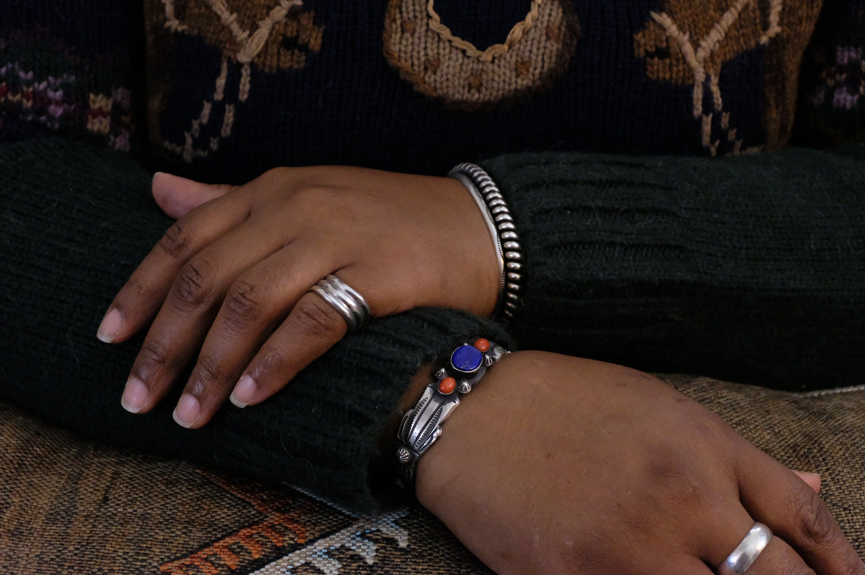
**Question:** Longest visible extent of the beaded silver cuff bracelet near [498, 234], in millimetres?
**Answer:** about 64 millimetres

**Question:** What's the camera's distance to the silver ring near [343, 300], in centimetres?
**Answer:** about 32.5 centimetres

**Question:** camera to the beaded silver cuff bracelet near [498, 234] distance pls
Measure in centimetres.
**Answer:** about 37.1 centimetres

